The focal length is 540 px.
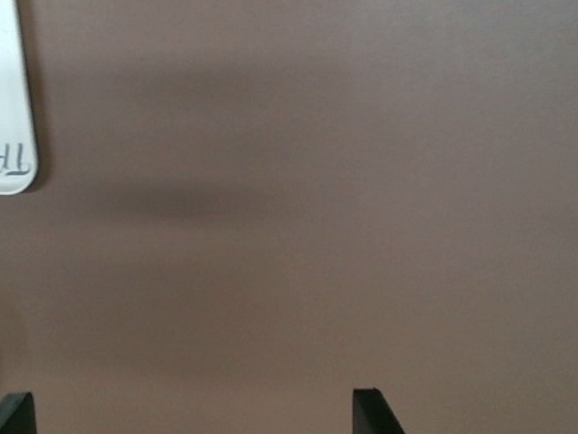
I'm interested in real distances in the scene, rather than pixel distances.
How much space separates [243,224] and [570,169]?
26.5 centimetres

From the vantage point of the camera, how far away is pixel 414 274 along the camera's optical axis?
481mm

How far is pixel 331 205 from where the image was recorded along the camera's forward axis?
1.531 feet

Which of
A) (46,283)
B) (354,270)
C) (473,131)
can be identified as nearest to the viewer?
(473,131)

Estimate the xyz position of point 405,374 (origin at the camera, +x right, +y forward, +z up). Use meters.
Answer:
(0.106, 0.514, -0.146)

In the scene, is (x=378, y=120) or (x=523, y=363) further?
(x=523, y=363)

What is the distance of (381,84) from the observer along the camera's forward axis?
43.1 cm

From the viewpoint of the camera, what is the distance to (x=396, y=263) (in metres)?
0.48

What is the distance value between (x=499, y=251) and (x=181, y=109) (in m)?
0.29

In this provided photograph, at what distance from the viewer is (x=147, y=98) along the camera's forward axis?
0.45m

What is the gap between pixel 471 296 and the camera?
19.01 inches

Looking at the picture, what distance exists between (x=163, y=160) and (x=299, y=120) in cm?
12.5

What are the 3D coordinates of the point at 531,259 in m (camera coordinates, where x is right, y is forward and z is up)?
(0.199, 0.467, -0.035)

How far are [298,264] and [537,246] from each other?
197 mm

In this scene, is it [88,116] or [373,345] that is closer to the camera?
[88,116]

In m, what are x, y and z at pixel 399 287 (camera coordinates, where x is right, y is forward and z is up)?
(0.095, 0.486, -0.061)

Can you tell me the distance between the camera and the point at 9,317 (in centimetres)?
53.6

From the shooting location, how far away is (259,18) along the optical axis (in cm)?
42.1

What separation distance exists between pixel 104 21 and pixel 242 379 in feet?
1.16

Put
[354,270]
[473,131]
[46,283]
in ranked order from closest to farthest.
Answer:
[473,131] < [354,270] < [46,283]

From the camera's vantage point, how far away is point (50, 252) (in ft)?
1.66

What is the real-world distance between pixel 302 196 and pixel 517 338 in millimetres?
225

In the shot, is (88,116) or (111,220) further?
(111,220)
